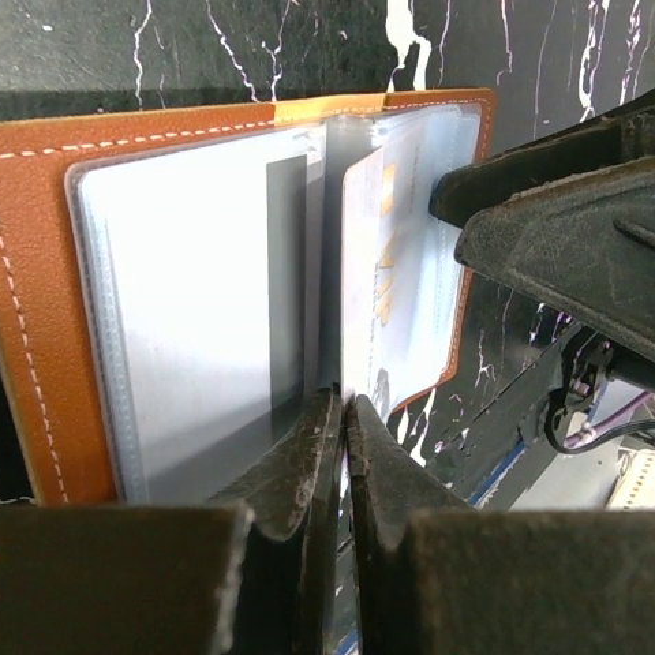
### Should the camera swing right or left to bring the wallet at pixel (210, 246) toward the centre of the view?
Left.

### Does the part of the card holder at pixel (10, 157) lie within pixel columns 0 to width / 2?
Yes.

